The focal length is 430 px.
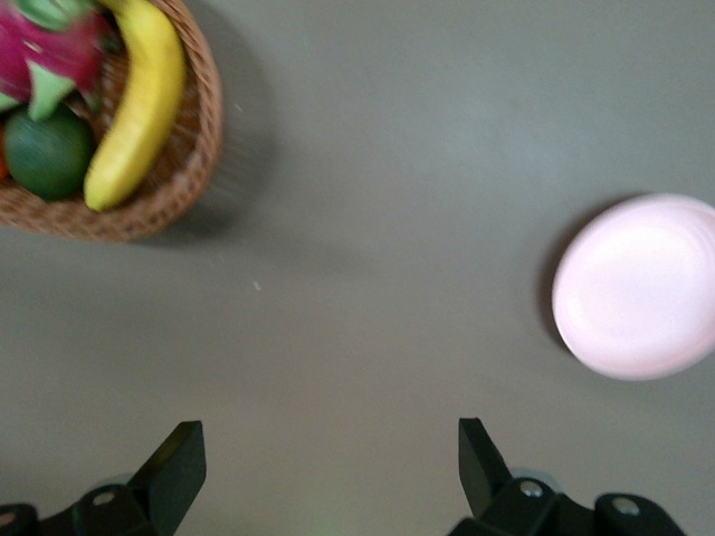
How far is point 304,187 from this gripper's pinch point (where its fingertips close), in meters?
0.32

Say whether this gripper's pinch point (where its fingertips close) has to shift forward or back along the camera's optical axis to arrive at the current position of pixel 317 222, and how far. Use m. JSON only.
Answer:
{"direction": "forward", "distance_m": 0.291}

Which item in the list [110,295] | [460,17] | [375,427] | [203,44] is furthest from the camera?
[375,427]

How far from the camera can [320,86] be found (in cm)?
41.7

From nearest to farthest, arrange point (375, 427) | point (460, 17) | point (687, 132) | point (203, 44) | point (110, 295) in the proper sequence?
point (203, 44)
point (460, 17)
point (687, 132)
point (110, 295)
point (375, 427)

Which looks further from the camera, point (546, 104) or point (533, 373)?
point (533, 373)

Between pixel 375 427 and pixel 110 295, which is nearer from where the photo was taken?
pixel 110 295

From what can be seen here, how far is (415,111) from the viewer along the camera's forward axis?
0.42 metres

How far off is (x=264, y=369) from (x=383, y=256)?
7.59 inches

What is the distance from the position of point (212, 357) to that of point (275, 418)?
0.345 ft

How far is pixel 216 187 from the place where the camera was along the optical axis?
44.6 cm

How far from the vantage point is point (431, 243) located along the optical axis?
460 mm

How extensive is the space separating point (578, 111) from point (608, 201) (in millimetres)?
98

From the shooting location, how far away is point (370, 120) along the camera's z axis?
0.43 m

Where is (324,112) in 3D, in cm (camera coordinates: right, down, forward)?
(-3.5, -15.5, 42.4)

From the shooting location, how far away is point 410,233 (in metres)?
0.46

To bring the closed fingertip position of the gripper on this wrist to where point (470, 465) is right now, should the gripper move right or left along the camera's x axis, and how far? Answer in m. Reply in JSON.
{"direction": "right", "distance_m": 0.045}

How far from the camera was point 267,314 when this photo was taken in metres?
0.48

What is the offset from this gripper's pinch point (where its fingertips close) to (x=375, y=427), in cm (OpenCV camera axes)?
(3.0, 13.1, 35.9)

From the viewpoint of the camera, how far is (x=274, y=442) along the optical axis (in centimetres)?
53.0

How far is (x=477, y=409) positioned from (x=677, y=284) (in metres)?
0.26

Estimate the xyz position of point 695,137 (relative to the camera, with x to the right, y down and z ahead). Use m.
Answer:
(0.334, -0.131, 0.426)

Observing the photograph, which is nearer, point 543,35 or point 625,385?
point 543,35

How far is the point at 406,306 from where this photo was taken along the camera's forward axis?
48.0 centimetres

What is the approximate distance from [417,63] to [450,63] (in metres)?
0.03

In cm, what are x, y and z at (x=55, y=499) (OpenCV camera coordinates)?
(-39.4, 29.7, 55.4)

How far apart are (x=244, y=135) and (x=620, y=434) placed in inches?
21.88
